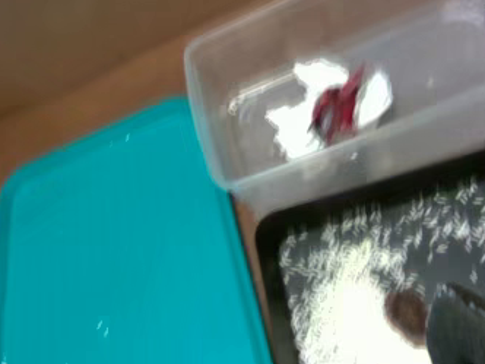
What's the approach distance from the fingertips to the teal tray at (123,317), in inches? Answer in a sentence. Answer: Depth-wise, along the approach, the teal tray at (123,317) lies in front of the fingers by 11.0 in.
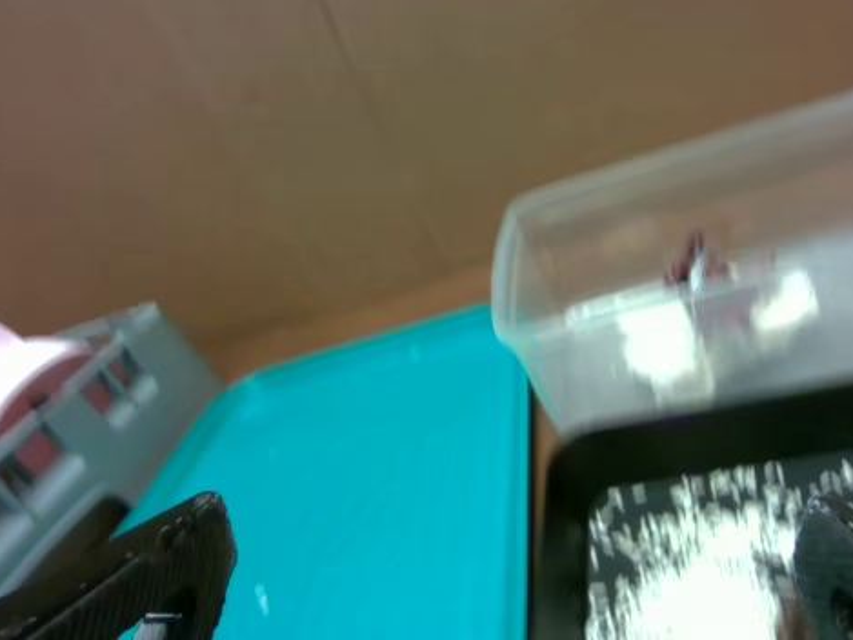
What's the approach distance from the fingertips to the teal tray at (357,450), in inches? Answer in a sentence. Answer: Depth-wise, along the approach, the teal tray at (357,450) lies in front of the fingers by 10.6 in.
